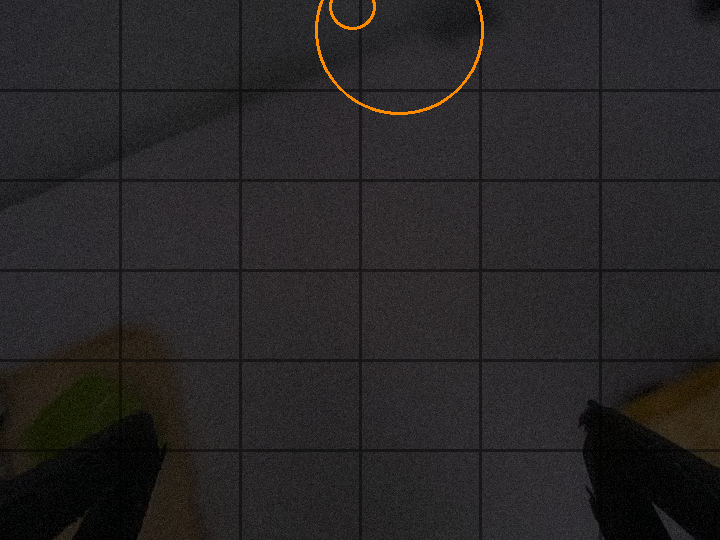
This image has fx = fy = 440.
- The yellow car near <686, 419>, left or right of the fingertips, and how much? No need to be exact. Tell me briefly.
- Looks like 18 centimetres to the right.
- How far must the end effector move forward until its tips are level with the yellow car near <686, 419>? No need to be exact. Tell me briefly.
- 12 centimetres more.
